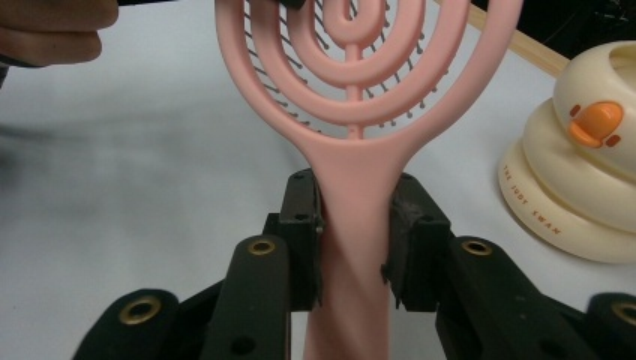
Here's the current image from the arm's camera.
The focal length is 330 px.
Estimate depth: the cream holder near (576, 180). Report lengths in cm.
17.0

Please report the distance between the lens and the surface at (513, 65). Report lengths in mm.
349

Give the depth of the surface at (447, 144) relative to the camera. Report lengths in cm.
26.2

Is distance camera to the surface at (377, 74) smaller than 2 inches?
nope

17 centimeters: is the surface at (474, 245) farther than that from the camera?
nope

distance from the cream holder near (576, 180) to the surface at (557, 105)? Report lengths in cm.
4.2

